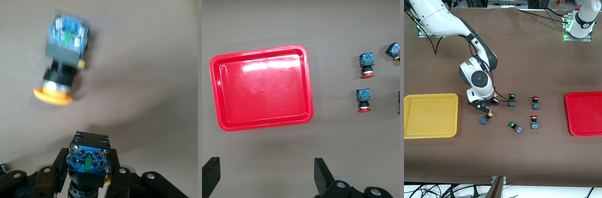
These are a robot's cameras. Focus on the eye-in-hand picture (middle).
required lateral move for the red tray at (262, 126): Left
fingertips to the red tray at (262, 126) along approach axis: 38 centimetres
